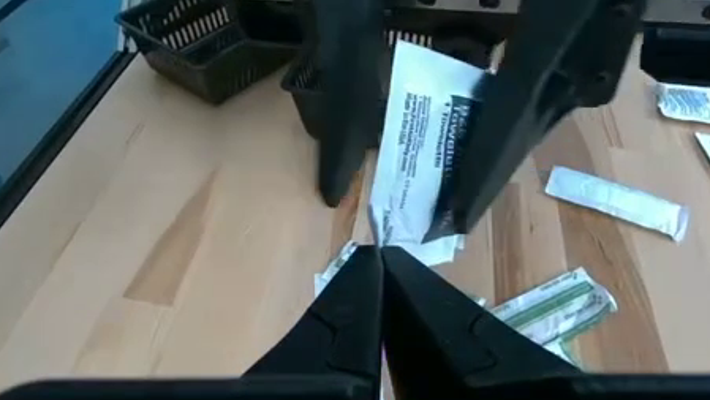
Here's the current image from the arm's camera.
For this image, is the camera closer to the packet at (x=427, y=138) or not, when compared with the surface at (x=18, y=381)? yes
